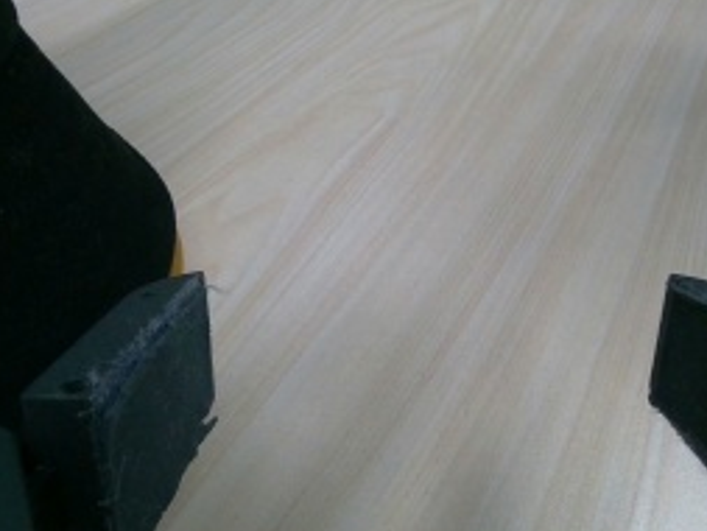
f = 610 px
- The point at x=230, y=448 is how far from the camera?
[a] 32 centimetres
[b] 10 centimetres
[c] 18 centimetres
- c
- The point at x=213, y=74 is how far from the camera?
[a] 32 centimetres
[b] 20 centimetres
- a
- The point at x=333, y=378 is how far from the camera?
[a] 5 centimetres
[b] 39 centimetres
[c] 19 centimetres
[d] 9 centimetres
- c
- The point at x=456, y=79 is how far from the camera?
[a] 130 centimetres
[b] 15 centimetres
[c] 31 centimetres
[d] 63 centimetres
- c
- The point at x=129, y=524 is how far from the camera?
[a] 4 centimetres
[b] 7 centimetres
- b
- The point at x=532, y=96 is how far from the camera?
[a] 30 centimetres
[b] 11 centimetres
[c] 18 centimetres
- a
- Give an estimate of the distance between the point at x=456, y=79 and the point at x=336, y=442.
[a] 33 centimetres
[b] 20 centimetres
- b
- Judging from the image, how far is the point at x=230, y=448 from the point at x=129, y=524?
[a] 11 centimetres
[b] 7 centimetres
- a
